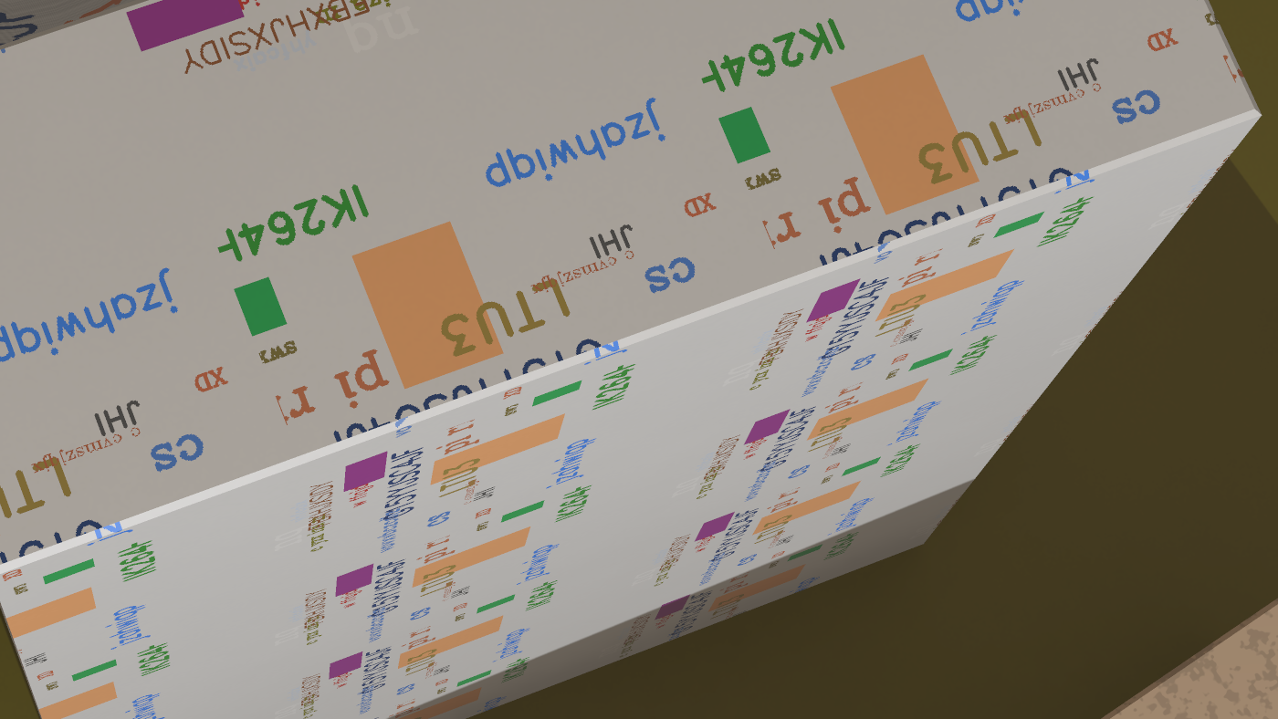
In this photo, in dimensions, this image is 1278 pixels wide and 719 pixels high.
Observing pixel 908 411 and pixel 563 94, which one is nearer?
pixel 563 94

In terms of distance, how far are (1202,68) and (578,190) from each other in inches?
2.94

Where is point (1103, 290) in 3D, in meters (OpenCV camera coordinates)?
(0.062, -0.009, 0.475)

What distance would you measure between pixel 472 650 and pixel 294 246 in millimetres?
163

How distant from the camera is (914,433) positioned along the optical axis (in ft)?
1.711

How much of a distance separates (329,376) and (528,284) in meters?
0.025

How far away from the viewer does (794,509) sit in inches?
21.37

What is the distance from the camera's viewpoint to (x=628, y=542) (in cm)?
51.4

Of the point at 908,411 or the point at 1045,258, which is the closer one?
the point at 1045,258

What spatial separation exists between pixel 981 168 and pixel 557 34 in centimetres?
5.1

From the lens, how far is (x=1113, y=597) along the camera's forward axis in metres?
0.630

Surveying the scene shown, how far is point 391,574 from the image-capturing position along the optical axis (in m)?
0.468

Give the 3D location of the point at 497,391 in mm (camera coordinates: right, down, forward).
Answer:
(-16, 4, 395)

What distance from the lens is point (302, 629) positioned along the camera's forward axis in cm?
48.0

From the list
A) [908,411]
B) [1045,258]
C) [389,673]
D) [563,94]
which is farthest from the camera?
[389,673]

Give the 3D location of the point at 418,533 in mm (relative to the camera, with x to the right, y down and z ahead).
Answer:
(-28, 22, 450)

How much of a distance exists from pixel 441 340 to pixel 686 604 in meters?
0.200

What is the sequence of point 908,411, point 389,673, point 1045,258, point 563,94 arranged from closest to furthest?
point 563,94 → point 1045,258 → point 908,411 → point 389,673

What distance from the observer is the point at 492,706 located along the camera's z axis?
61.1 centimetres

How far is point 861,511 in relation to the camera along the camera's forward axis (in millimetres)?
569

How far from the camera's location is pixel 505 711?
61.4 cm

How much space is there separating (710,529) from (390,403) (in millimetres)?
144

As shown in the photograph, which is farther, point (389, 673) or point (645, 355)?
point (389, 673)
